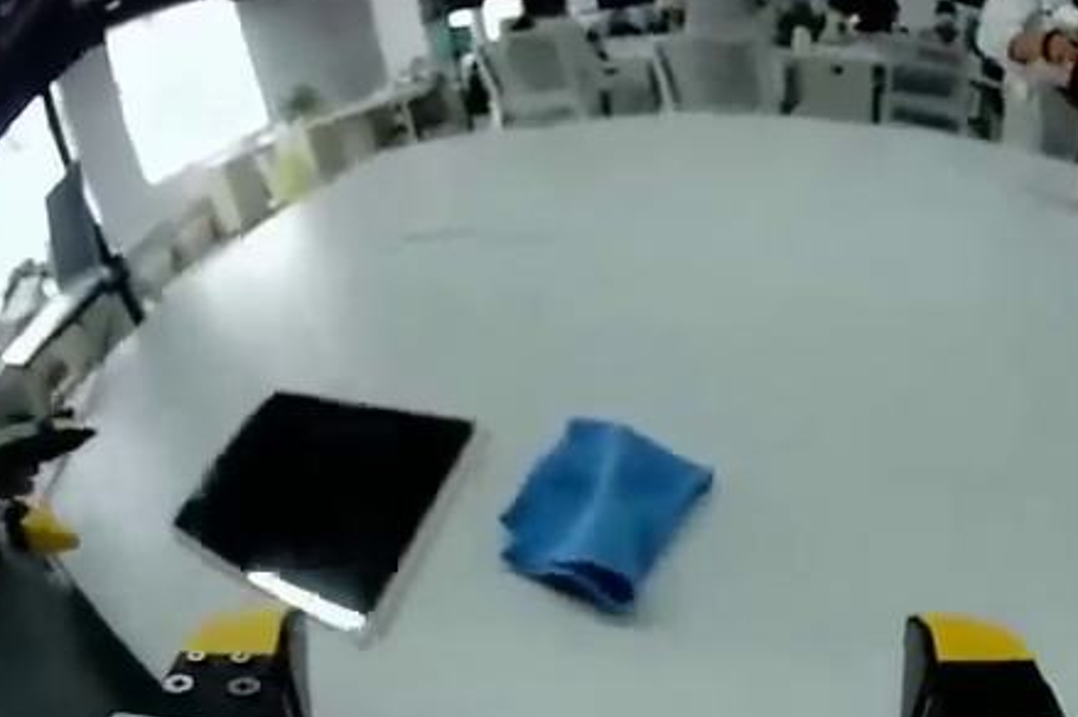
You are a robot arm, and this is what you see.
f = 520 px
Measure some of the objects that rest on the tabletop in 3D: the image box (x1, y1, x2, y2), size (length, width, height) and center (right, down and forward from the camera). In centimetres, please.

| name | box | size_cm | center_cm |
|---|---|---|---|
| blue cloth | [501, 417, 712, 614] | [9.8, 8.8, 3.2] | [2.9, 7.6, 25.9] |

